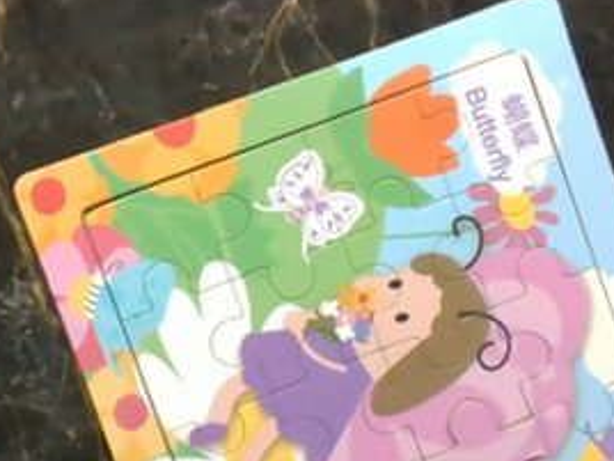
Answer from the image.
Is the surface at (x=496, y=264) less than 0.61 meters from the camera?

yes

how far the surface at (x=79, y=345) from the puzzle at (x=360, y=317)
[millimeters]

Straight line: 73 millimeters.

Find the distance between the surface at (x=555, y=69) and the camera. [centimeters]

Close to 28.0 centimeters.

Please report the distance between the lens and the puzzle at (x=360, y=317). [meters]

Roughly 0.268 meters from the viewpoint.

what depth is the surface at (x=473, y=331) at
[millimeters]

Somewhere near 274 millimeters.

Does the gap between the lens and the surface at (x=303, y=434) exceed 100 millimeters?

yes

